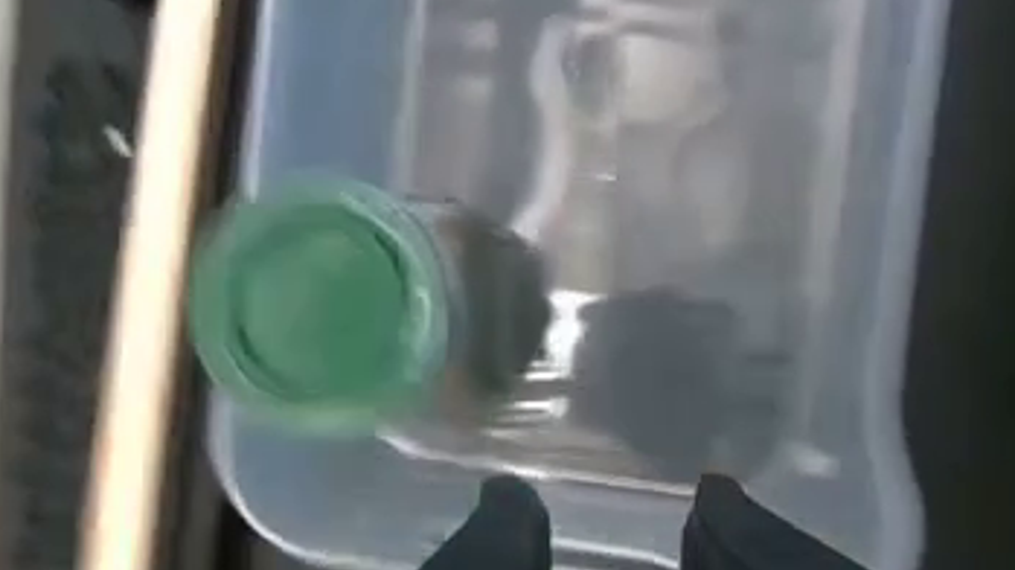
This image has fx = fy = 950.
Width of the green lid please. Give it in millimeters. 41mm.
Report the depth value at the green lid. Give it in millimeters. 146mm.
